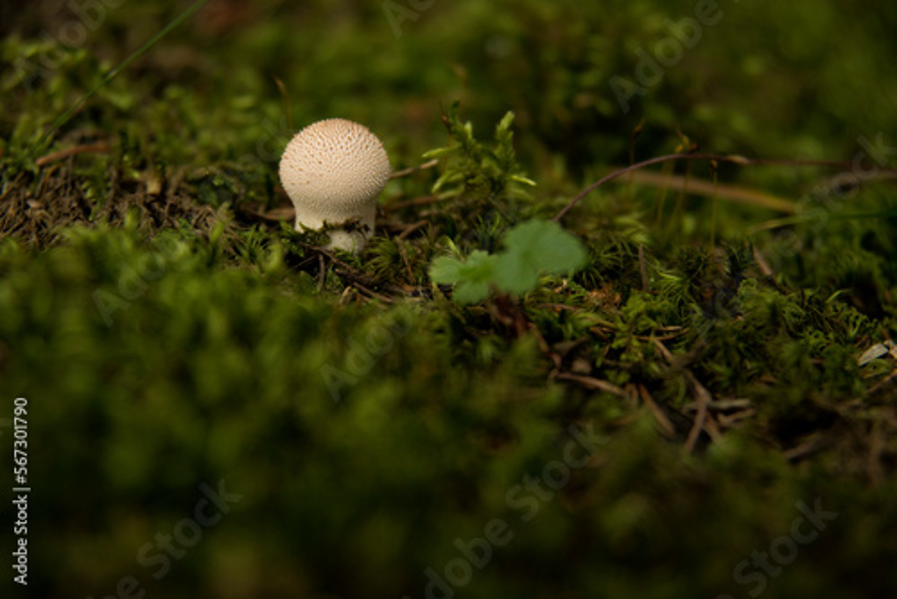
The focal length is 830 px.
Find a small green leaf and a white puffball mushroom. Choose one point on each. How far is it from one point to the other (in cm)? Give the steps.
Small green leaf: pixel (537, 255), depth ≈ 17.6 cm
White puffball mushroom: pixel (336, 180), depth ≈ 20.1 cm
Difference in the image plane ≈ 5.0 cm
Depth difference = 20.1 - 17.6 = 2.5 cm
Straight-line distance = √(difference in the image plane² + depth difference²) = √(5.0² + 2.5²) = 5.6 cm
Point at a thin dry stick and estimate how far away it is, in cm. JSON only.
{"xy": [718, 158], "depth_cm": 22.1}
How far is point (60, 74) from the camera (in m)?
0.26
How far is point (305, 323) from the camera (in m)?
0.17
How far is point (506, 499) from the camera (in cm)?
15.0
